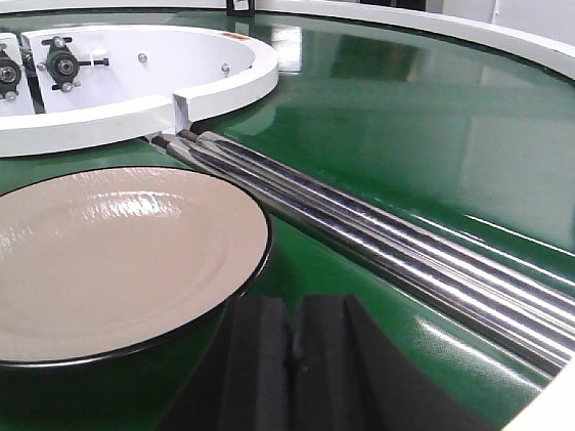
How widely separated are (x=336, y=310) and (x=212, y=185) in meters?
0.308

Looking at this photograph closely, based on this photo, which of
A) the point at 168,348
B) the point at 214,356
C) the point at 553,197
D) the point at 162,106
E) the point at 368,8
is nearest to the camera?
the point at 214,356

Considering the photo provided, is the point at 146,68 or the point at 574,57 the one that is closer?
the point at 574,57

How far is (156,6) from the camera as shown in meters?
1.519

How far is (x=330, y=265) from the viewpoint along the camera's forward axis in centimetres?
39.6

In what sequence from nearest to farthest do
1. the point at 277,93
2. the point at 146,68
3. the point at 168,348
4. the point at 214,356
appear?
the point at 214,356 < the point at 168,348 < the point at 277,93 < the point at 146,68

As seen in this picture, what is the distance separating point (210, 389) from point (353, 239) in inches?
13.93

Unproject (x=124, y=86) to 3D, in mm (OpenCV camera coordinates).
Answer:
(-348, -276, 1082)

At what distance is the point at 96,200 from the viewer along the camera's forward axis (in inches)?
15.89

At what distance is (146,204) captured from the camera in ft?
1.330

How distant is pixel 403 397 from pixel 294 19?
140.1 centimetres

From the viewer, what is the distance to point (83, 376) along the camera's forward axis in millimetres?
295

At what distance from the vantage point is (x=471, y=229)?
17.53 inches

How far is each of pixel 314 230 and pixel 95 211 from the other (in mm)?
181

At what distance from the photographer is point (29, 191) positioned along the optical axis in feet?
1.291

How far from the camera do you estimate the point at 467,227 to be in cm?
44.7

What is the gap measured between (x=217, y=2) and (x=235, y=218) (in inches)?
52.77

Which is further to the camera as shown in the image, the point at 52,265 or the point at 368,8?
the point at 368,8

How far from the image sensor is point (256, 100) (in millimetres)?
753

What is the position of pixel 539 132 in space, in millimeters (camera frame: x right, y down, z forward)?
(320, -105, 647)

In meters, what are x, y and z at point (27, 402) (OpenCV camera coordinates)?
(-0.141, 0.101, 0.281)

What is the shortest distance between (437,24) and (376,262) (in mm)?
986

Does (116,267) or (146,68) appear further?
(146,68)
